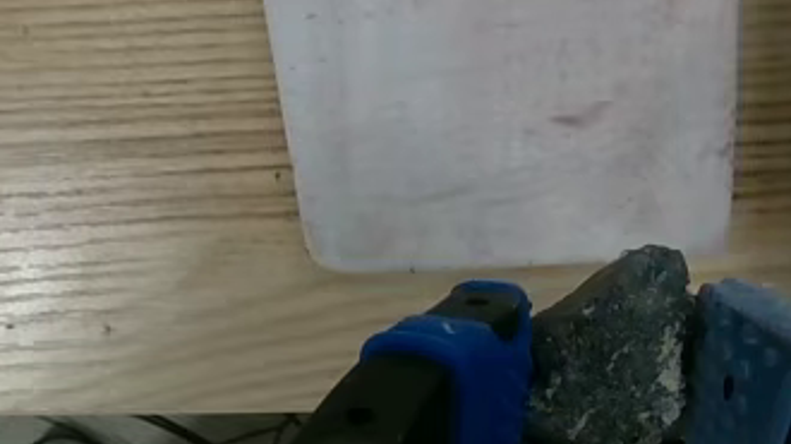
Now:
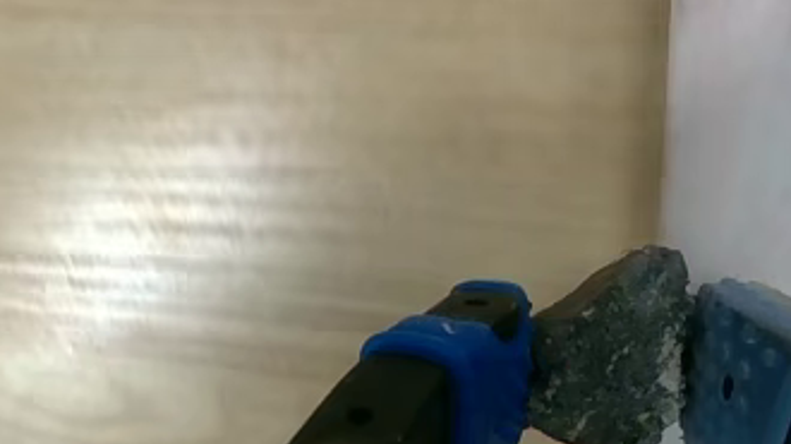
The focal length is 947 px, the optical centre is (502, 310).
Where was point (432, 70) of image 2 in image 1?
out of view
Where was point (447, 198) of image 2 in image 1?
[81, 2]
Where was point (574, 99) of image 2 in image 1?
out of view
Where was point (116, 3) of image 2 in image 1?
out of view
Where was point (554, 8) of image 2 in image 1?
out of view
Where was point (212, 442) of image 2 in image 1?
out of view
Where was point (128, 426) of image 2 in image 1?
out of view
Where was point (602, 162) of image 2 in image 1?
out of view
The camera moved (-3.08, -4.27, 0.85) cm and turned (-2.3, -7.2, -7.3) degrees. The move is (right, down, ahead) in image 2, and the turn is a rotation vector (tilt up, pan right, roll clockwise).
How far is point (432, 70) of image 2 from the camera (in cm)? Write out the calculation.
In image 1: out of view, so can't triangulate
Depth ≈ 12.9 cm
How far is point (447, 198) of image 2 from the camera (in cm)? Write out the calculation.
In image 1: (81, 2)
Lens distortion: small
With the camera's turn undone = (81, 2) rotated by (2.3, 7.2, 7.3) degrees = (254, -68)
Disparity in y = -68 - 198 = -266 px
Pixels from centre = -68 - 310 = -378 px
Depth = (focal length × move down - pixels from centre × move ahead) / disparity = (947 × (-4.27) - (-378) × 0.85) / (-266) = (-4043.69 - (-321.3)) / (-266) = -3722.39 / (-266) = 14.0 cm
